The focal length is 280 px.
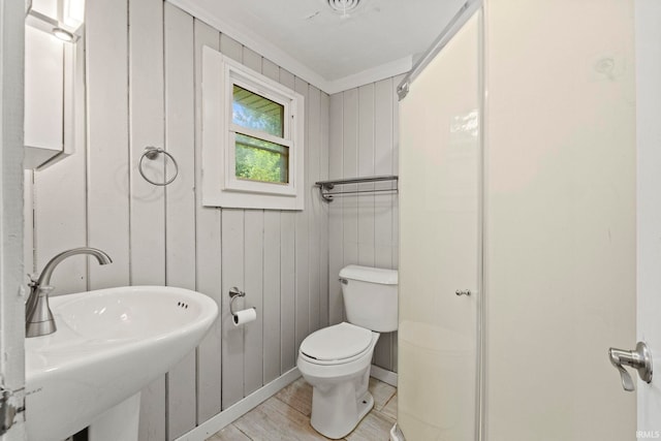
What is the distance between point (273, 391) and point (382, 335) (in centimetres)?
82

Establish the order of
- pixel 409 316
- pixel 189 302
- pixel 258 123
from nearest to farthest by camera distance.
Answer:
pixel 189 302
pixel 409 316
pixel 258 123

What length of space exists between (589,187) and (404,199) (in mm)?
820

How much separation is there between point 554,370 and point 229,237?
4.74ft

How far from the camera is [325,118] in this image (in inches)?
87.7

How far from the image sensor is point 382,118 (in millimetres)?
1995

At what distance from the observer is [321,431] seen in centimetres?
149

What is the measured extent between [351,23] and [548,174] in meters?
1.38

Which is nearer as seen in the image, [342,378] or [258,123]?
[342,378]

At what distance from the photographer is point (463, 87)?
950 millimetres

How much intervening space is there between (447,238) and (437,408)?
690mm

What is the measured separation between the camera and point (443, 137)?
1068mm

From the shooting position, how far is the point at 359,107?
6.91ft

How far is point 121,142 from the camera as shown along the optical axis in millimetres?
1173

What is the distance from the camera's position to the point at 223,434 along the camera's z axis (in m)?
1.47

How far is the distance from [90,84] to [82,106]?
0.32ft

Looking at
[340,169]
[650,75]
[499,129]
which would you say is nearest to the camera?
[650,75]

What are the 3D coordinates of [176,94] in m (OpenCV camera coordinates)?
(-0.74, -0.60, 1.34)

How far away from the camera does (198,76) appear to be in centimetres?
141

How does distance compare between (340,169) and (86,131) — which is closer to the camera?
(86,131)

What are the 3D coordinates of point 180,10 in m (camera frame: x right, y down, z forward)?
(-0.72, -1.01, 1.34)

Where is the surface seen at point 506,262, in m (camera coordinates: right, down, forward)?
(0.49, 0.12, 0.78)

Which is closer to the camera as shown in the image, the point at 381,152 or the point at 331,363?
the point at 331,363
